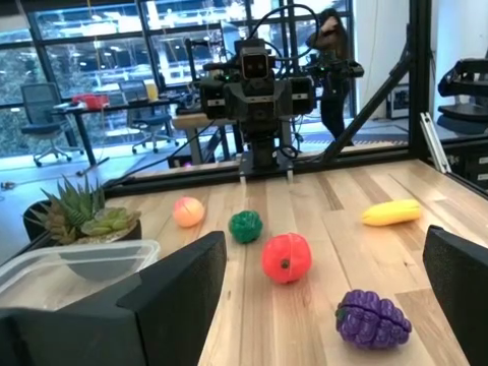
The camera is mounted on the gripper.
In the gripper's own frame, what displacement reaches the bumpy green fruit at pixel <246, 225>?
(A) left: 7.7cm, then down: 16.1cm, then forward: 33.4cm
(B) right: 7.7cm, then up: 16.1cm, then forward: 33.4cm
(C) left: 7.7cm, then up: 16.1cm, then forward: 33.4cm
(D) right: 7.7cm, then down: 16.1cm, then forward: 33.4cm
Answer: (A)
